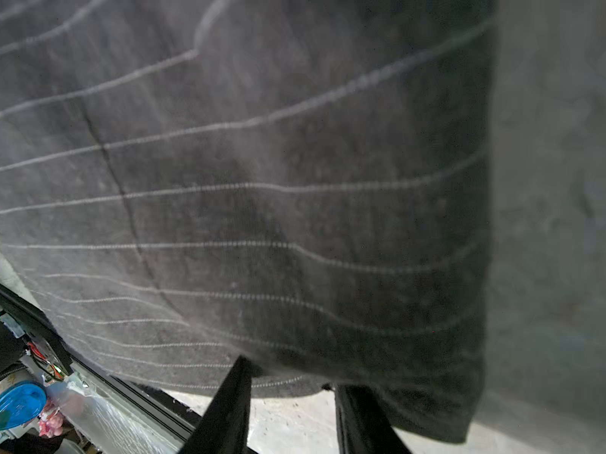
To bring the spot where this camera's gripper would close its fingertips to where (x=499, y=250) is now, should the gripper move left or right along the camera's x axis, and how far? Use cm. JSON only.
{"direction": "right", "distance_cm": 5.1}

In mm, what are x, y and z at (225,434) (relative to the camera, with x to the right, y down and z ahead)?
(-19, 48, 62)

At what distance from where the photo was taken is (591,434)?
0.072m

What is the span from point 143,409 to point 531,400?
329 millimetres

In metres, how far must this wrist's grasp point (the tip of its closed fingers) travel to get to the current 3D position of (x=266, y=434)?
0.094

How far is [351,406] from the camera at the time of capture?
7.3 centimetres

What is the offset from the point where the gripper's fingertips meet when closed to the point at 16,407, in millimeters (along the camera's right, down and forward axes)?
(-629, 324, 440)

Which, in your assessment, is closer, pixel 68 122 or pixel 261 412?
pixel 68 122

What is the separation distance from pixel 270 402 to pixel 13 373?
78.6cm

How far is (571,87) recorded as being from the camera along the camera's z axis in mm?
44

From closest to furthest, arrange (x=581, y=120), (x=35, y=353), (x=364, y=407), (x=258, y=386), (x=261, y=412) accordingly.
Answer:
(x=581, y=120), (x=364, y=407), (x=258, y=386), (x=261, y=412), (x=35, y=353)

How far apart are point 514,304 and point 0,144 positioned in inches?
5.97

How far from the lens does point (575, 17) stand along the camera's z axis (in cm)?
4.0

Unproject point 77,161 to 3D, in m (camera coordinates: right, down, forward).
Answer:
(-0.062, -0.017, 0.067)

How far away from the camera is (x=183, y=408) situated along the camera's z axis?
214mm

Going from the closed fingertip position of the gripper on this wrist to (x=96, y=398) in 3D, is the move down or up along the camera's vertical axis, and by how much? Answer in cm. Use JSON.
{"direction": "down", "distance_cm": 16.8}

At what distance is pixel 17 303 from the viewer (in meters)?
0.301

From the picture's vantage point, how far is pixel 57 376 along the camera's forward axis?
1.034ft

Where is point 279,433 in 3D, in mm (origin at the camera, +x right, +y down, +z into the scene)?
(-14, 111, 148)

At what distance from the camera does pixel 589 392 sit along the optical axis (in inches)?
2.65

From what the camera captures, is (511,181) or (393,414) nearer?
(511,181)

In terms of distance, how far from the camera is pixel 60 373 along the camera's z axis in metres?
0.314

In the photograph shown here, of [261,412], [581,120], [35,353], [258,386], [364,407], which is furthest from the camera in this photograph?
[35,353]

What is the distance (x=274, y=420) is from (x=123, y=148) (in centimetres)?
14.9

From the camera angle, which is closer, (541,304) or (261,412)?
(541,304)

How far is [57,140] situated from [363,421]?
0.109m
